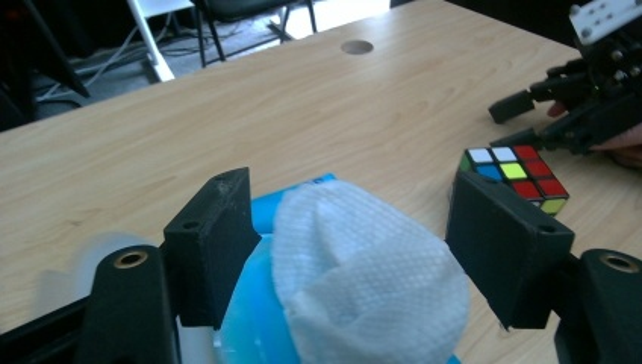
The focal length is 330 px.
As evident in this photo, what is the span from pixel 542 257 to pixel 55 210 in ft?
1.245

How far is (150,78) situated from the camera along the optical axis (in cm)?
158.6

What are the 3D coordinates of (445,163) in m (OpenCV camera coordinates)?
(0.127, -0.019, 0.328)

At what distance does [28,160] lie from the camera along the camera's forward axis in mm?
355

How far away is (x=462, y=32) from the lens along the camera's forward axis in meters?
0.525

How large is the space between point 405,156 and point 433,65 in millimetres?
197

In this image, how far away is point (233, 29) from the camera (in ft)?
6.308

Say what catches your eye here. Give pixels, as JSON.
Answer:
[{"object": "white tissue", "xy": [364, 279]}]

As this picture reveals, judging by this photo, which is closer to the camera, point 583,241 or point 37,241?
point 583,241

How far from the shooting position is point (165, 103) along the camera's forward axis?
1.374 feet

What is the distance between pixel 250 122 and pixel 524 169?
0.921 feet

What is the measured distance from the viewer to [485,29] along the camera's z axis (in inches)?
20.86

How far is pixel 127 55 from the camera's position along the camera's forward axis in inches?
68.88

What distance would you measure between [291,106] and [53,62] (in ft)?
4.483

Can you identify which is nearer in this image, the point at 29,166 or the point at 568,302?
the point at 568,302

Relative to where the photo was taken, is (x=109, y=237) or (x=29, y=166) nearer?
(x=109, y=237)

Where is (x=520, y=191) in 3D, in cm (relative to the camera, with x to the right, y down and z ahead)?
(14.0, 0.7, 22.7)

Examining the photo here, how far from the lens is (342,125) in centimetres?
37.5
